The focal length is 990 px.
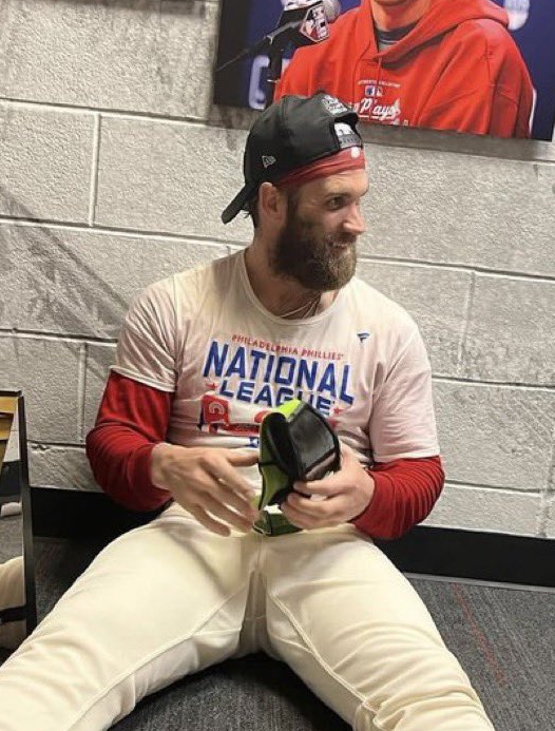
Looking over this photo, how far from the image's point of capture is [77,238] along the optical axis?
2164mm

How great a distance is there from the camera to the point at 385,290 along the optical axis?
2194 millimetres

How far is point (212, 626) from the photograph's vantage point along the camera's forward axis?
1.54 meters

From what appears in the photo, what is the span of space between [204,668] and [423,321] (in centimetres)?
94

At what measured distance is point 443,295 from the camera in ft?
7.21

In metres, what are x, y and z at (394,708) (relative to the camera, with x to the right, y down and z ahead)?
(0.16, 0.47, 1.35)

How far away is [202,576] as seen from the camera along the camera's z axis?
1556 millimetres

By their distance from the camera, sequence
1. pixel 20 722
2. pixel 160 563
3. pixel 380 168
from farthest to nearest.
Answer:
pixel 380 168, pixel 160 563, pixel 20 722

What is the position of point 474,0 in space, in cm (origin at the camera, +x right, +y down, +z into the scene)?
(40, -75, 210)

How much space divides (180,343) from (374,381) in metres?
0.36

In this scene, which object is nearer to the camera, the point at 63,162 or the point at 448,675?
the point at 448,675

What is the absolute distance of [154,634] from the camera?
4.71 ft

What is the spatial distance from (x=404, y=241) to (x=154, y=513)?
2.70 ft

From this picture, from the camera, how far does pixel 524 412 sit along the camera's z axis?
225 centimetres

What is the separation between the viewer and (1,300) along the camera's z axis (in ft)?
7.17

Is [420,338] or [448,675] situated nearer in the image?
[448,675]

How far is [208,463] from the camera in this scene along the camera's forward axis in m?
1.53

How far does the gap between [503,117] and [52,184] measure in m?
0.97

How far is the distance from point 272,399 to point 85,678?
646mm

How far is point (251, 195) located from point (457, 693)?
914 mm

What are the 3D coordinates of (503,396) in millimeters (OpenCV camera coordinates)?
(501, 69, 2237)

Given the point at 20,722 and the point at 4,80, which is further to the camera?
the point at 4,80

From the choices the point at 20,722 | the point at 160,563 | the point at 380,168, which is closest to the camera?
the point at 20,722
